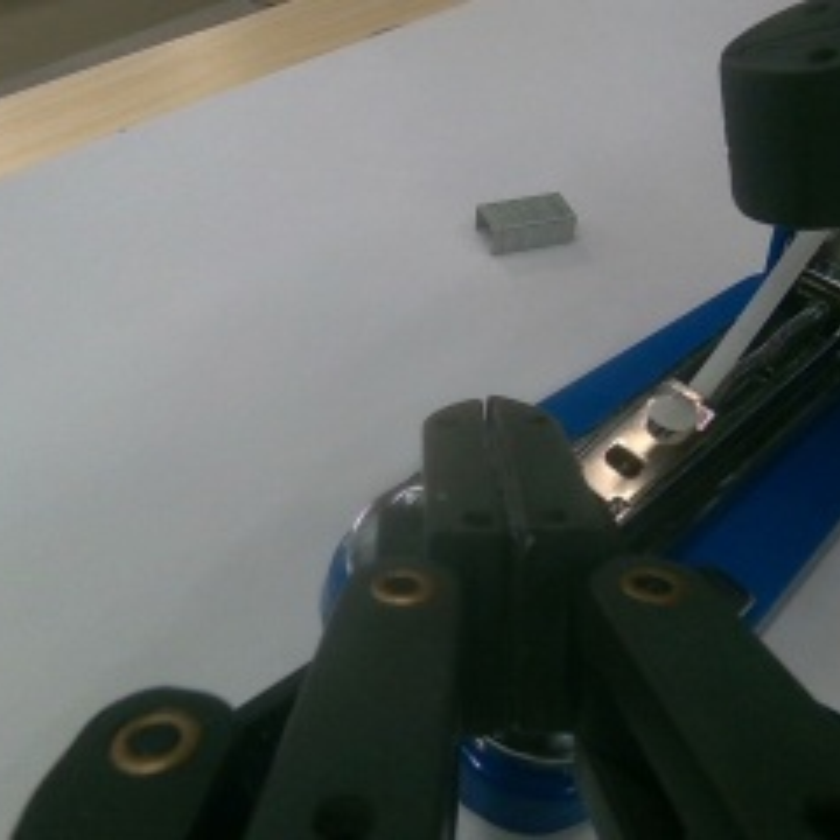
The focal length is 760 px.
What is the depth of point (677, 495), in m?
0.113
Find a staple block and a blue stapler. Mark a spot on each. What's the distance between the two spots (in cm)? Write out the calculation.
Staple block: pixel (526, 222), depth ≈ 19.9 cm
Blue stapler: pixel (789, 435), depth ≈ 13.4 cm
Gap across the image ≈ 6.6 cm
Depth gap = 19.9 - 13.4 = 6.5 cm
Straight-line distance = √(gap across the image² + depth gap²) = √(6.6² + 6.5²) = 9.3 cm
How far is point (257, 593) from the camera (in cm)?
13.5
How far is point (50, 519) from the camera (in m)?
0.145
